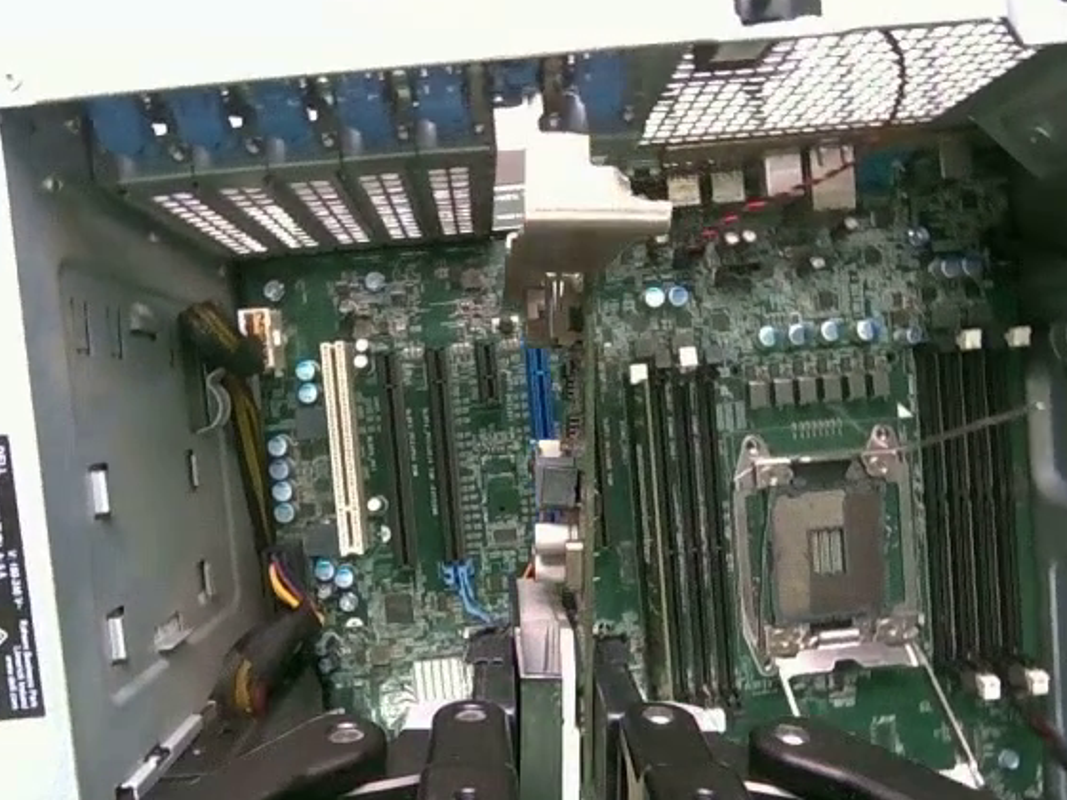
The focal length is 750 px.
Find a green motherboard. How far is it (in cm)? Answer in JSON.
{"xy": [837, 349], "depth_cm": 31.0}
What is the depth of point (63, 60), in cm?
15.7
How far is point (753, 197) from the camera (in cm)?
29.8
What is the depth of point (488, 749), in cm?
9.6
